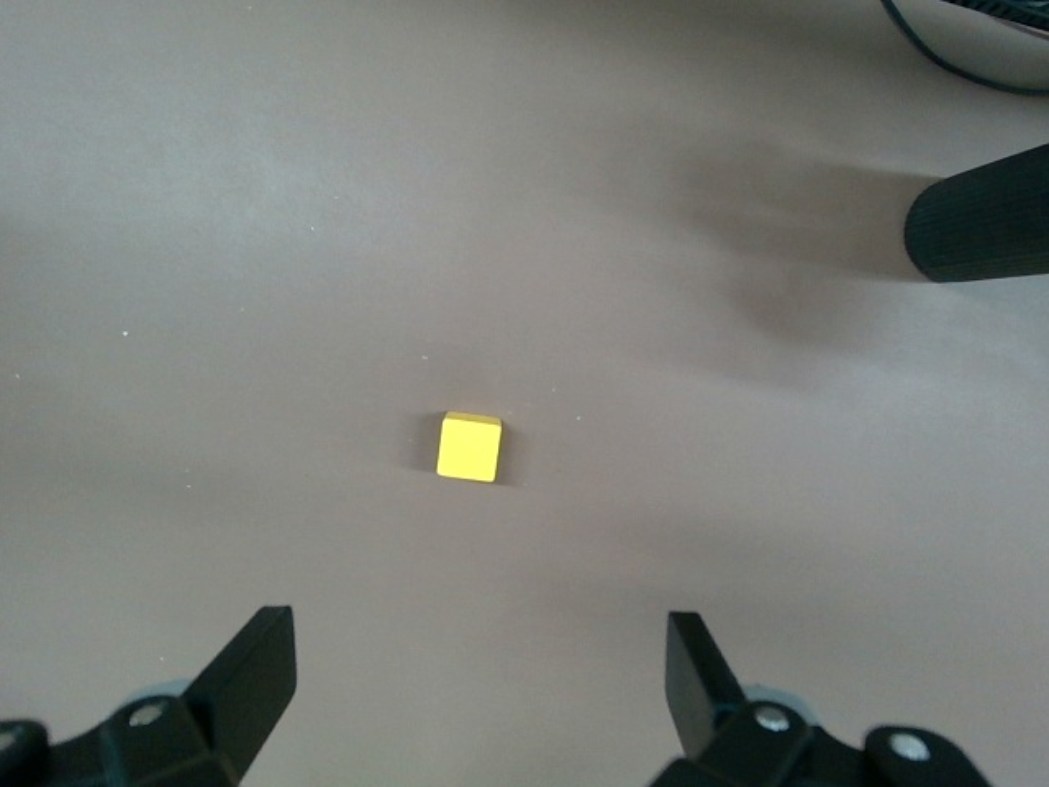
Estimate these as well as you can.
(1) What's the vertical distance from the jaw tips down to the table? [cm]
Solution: 42.4
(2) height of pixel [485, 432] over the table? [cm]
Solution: 4.8
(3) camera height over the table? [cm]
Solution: 58.0
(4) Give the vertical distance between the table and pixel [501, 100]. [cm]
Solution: 0.0
